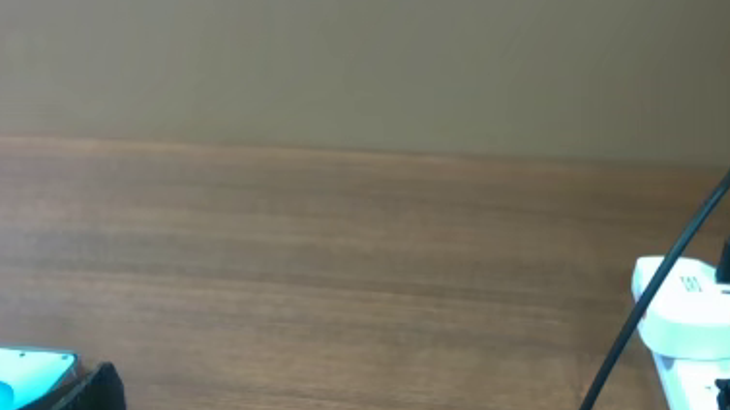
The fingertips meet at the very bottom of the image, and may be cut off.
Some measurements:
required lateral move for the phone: Left.
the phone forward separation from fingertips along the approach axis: 18.8 cm.
